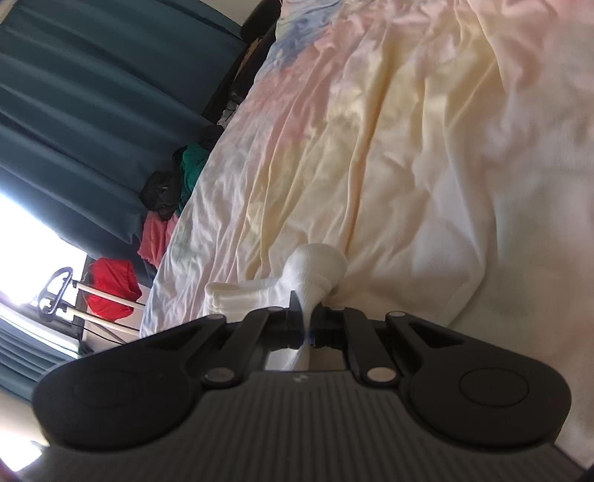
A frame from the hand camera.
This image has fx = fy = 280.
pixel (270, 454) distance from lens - 3.5 cm
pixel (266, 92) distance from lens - 49.1 cm
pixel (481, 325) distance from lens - 11.0 cm
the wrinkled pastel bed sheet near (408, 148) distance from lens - 19.7 cm
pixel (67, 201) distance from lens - 108.6 cm
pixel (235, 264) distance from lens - 33.8 cm
